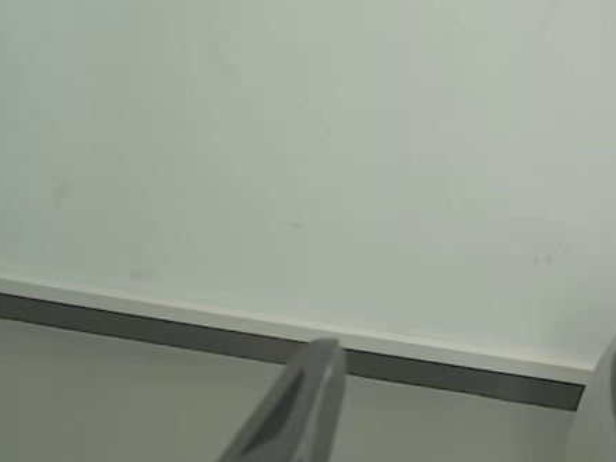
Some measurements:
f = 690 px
Is pixel 193,281 located more distant from the camera compared to pixel 555,288? Answer yes or no.
yes
Guess how far pixel 433,57 is from the lens. [cm]
67.1
camera to pixel 516,291 distance pls
[cm]
74.1
Estimate depth: pixel 287,63. [cm]
72.4
